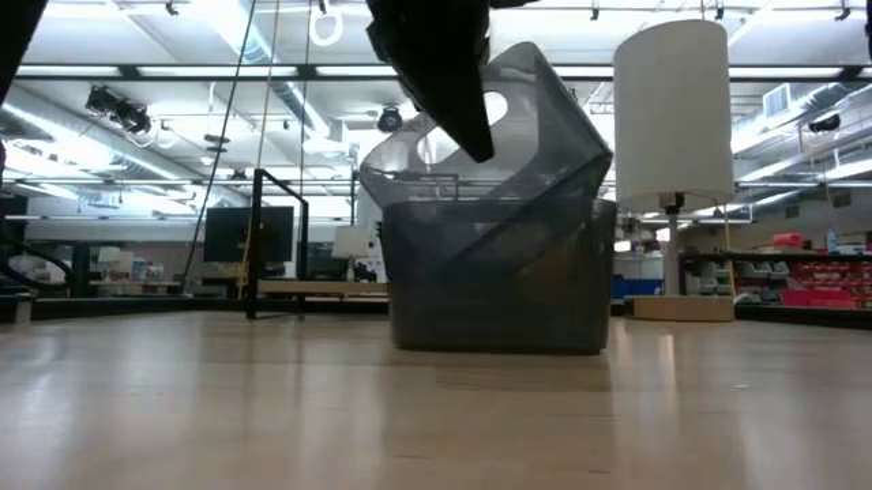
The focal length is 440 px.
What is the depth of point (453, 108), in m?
0.238
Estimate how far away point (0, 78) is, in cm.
37.1
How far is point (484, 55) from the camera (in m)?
0.266
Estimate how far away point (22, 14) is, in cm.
36.4
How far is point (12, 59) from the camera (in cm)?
37.2
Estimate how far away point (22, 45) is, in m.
0.373
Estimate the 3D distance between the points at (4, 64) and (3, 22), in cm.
3.3
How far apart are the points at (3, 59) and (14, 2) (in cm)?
4.7
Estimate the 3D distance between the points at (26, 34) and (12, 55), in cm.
2.0
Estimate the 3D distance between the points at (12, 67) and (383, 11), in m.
0.352
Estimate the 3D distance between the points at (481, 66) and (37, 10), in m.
0.384
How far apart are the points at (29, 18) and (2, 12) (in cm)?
1.8
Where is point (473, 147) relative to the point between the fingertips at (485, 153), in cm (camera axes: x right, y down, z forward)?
-0.7, -0.2, -0.5
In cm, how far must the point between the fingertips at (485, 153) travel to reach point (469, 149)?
0.9
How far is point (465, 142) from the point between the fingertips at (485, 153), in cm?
1.4
